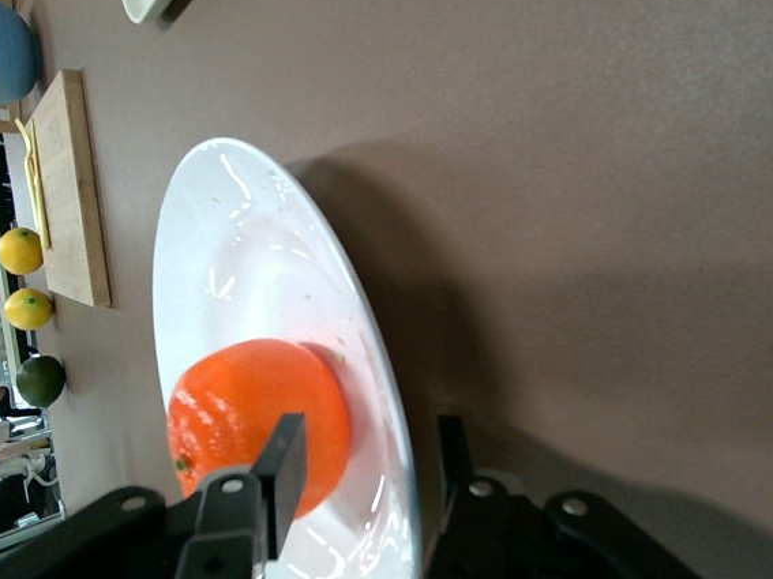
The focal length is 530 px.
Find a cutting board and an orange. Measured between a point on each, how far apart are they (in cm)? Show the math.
Cutting board: at (74, 262), depth ≈ 58.1 cm
Orange: at (229, 401), depth ≈ 17.4 cm
Gap in the image plane ≈ 31.3 cm
Depth gap = 58.1 - 17.4 = 40.7 cm
Distance = √(gap in the image plane² + depth gap²) = √(31.3² + 40.7²) = 51.3 cm
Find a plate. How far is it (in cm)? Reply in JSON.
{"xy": [250, 262], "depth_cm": 24.5}
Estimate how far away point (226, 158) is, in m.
0.205
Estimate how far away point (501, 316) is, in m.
0.154
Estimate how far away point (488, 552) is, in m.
0.090
